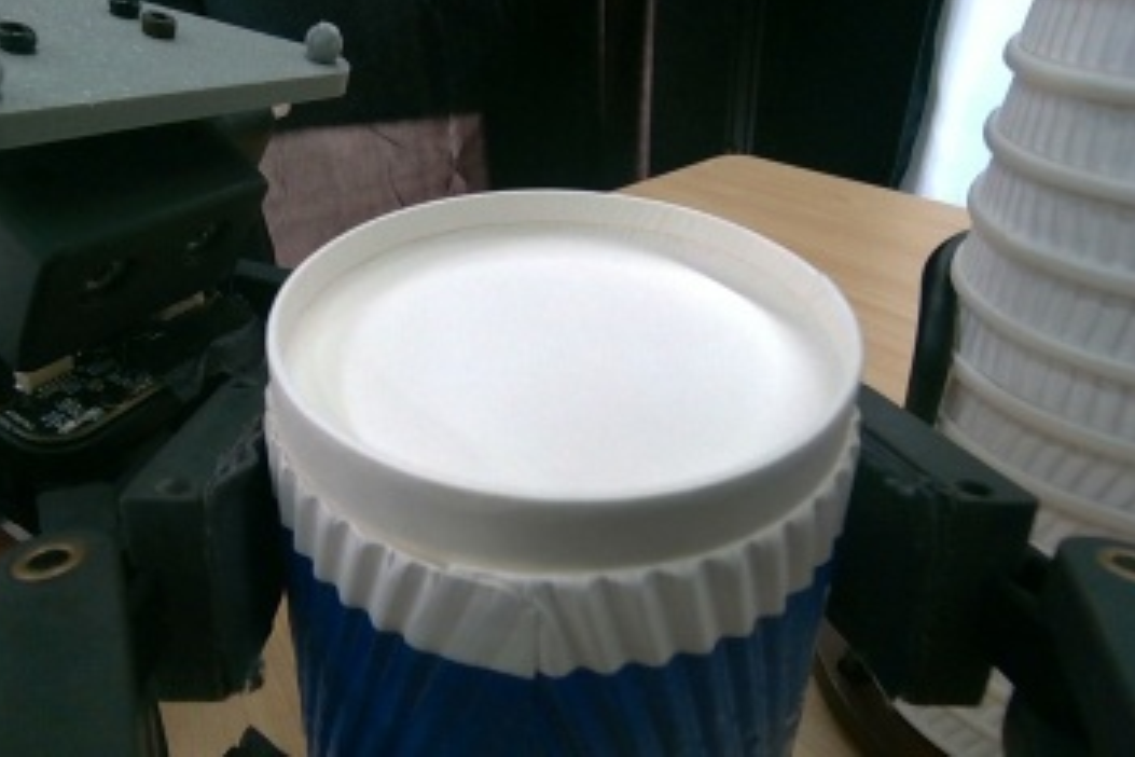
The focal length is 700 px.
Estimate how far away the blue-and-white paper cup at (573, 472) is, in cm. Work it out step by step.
Physical size: about 5.6 cm
Endpoints: (276, 472), (848, 472)
Size in the image = 848 - 276 = 572 px
Distance from the camera = focal length * physical size / size in the image = 700 * 5.6 / 572 = 6.9 cm
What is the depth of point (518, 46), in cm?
128.8
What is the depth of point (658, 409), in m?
0.067
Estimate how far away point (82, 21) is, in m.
0.128
